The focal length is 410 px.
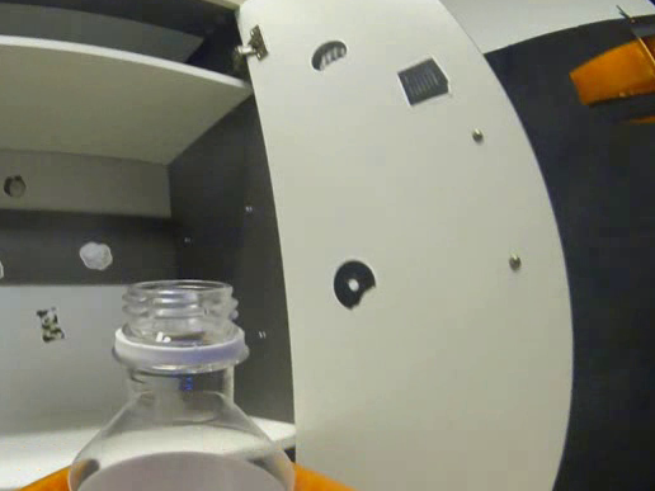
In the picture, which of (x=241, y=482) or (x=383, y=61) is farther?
(x=383, y=61)

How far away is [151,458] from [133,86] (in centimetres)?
45.3

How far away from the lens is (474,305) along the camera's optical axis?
26.0 cm

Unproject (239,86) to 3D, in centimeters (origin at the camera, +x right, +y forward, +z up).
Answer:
(-9.1, 45.2, 21.9)

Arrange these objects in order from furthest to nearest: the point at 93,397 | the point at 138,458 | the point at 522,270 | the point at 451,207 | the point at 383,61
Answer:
the point at 93,397 > the point at 383,61 > the point at 451,207 > the point at 522,270 > the point at 138,458

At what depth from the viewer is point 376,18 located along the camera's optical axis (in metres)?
0.32

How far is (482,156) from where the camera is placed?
0.27 meters

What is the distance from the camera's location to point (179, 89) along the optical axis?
429 millimetres

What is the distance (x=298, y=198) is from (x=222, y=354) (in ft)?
0.99

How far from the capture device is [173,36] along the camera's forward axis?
50.6 centimetres

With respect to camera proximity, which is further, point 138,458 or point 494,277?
point 494,277

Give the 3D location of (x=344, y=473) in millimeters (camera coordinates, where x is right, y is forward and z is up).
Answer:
(31, 295, -212)

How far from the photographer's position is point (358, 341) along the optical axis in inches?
12.51

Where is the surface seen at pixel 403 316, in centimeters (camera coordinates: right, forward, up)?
(5.8, 29.5, -5.7)

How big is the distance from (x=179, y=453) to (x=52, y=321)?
18.29 inches

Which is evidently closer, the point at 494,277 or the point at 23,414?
the point at 494,277

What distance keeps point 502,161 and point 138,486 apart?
0.909 feet

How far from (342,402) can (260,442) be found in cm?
23.7

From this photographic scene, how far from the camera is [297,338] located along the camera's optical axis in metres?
0.36

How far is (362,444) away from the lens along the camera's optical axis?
11.54 inches

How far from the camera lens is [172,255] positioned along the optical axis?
577mm

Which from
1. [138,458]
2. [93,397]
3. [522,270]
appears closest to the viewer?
[138,458]

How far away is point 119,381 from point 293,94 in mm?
466
